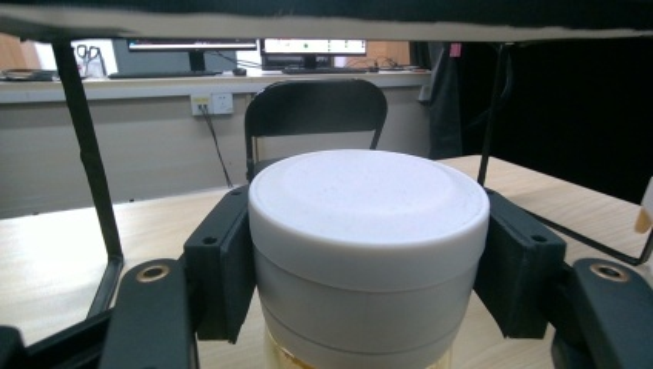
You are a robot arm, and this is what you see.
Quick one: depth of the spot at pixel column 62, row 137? Depth: 1277 mm.
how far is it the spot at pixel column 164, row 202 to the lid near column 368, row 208 About 486 mm.
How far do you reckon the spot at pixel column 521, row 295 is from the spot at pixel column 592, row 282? About 13 mm, straight-line.
